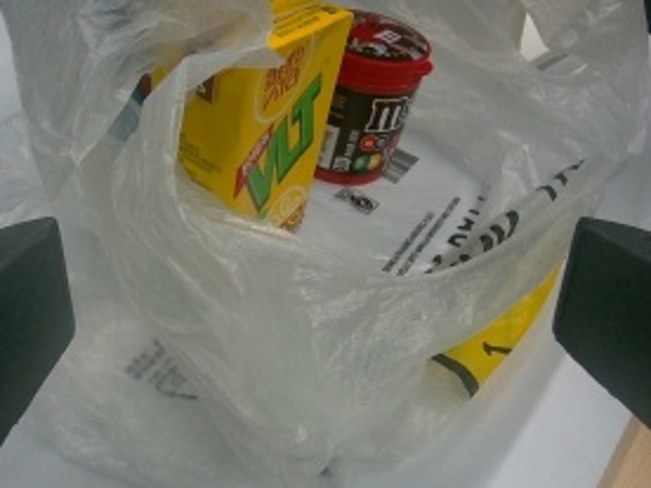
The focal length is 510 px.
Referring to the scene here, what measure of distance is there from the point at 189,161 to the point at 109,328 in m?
0.078

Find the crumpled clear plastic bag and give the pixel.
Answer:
(274, 359)

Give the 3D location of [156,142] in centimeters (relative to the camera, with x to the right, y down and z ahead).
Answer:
(-3.7, -2.2, 11.0)

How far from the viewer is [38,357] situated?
72mm

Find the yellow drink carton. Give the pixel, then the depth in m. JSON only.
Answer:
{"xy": [267, 123], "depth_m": 0.179}

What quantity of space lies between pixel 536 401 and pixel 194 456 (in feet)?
0.459

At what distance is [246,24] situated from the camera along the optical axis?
5.29 inches

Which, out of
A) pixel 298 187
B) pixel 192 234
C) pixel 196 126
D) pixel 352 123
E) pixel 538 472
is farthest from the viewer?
pixel 352 123

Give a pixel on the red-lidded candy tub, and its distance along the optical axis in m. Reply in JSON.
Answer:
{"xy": [373, 93], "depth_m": 0.256}

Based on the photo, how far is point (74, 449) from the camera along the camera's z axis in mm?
163

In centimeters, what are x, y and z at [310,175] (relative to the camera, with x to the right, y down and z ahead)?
(-0.8, -3.1, 23.5)

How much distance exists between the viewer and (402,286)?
147mm

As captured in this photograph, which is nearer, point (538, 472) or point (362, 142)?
point (538, 472)

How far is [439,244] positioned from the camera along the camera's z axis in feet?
0.903

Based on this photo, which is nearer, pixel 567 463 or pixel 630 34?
pixel 567 463

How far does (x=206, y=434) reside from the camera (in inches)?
7.01

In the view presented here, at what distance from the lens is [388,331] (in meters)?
0.138

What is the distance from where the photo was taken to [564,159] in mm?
324

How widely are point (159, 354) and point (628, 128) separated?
29.5 cm

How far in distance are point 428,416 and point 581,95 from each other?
0.743 ft
